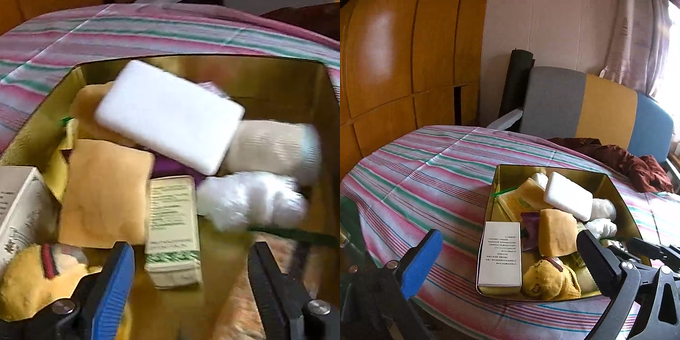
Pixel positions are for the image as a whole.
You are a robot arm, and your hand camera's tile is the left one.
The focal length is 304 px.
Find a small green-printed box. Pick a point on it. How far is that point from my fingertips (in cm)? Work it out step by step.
Where the fingertips would meet: pixel (194, 245), depth ≈ 12.9 cm
Small green-printed box: pixel (172, 227), depth ≈ 17.7 cm
Forward = object depth - fingertip depth = 17.7 - 12.9 = 4.8 cm
Right of the fingertips ≈ -1.2 cm
Down from the fingertips ≈ 0.3 cm
Distance = √(forward² + right² + down²) = √(4.8² + (-1.2)² + 0.3²) = 5.0 cm
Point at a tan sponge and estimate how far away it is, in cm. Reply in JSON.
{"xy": [103, 198], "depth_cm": 18.0}
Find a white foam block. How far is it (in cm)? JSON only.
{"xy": [170, 119], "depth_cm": 20.9}
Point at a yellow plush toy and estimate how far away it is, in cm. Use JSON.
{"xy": [39, 276], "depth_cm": 13.9}
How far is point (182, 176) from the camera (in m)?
0.21
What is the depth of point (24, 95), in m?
0.38
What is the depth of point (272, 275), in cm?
9.0
